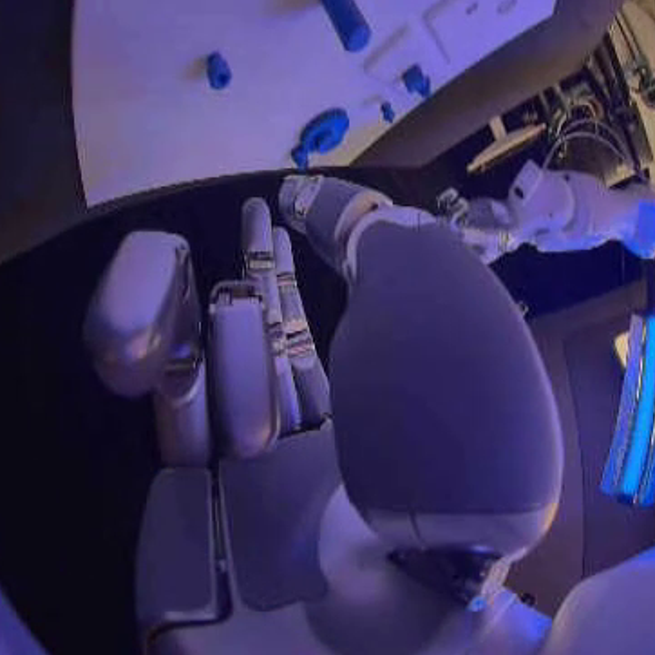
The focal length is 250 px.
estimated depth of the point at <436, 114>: 323 mm.
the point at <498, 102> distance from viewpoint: 356 mm.
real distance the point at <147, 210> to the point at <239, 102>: 123 mm.
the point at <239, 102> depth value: 140 mm.
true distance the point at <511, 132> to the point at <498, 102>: 1113 mm.
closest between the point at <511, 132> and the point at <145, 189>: The point at <145, 189>.
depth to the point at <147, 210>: 182 mm.
